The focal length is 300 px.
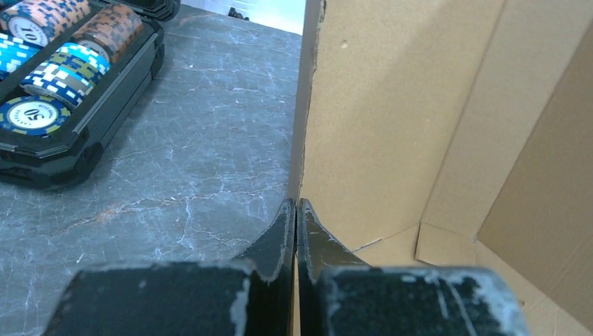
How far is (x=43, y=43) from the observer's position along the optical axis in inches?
10.49

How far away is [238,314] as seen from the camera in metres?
0.031

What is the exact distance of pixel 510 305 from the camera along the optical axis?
3.1cm

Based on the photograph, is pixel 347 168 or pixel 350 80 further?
pixel 347 168

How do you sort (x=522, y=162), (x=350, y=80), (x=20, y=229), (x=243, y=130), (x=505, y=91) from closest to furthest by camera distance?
(x=350, y=80) → (x=20, y=229) → (x=505, y=91) → (x=522, y=162) → (x=243, y=130)

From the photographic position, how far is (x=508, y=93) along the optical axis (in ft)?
0.829

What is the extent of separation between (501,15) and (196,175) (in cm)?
28.5

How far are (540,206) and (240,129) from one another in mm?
303

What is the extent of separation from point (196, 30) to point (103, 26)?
0.180 meters

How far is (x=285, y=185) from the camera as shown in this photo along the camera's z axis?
315 mm

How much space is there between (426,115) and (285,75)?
24.2cm

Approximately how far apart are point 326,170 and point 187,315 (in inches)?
7.02

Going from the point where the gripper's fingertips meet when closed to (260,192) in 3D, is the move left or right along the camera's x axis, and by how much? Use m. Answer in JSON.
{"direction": "left", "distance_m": 0.038}

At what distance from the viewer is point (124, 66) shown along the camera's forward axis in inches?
10.85

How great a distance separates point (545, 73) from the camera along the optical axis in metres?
0.238

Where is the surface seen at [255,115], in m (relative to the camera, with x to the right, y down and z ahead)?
(-0.055, -0.064, 0.364)

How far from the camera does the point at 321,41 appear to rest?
158 millimetres

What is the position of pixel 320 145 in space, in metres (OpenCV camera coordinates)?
(0.012, -0.015, 0.192)

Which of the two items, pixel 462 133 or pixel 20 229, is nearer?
pixel 20 229

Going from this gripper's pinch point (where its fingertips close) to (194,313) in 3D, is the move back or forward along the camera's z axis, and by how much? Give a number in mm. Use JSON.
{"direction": "back", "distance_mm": 119}

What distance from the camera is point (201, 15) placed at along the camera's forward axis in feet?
1.507

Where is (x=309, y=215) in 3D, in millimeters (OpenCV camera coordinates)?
(3, 19, 122)

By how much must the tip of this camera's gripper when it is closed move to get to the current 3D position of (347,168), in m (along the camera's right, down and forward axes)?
(0.035, -0.019, 0.069)

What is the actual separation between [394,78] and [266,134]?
18.1 centimetres

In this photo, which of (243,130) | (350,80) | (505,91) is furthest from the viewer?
(243,130)

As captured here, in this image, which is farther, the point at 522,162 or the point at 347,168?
the point at 522,162

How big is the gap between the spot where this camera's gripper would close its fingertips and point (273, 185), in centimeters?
16.3
